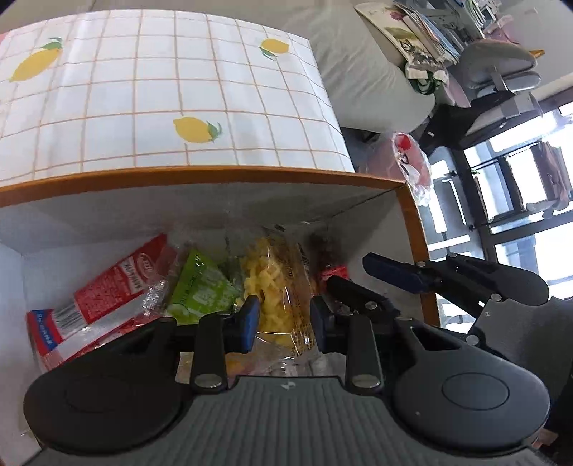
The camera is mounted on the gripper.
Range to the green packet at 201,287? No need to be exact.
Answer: approx. 17 centimetres
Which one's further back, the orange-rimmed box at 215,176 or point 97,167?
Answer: point 97,167
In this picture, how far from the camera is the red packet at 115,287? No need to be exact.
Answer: approx. 15 centimetres
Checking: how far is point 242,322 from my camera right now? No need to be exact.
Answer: approx. 10 centimetres
